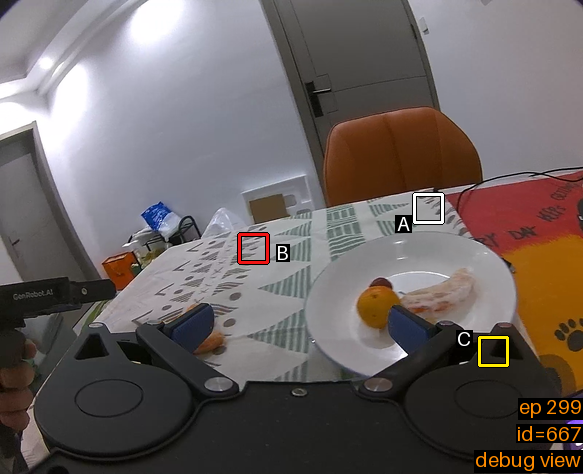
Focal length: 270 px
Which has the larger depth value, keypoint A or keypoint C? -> Keypoint A
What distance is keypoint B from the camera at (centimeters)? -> 49.4 cm
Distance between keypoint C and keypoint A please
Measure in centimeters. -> 40.2 cm
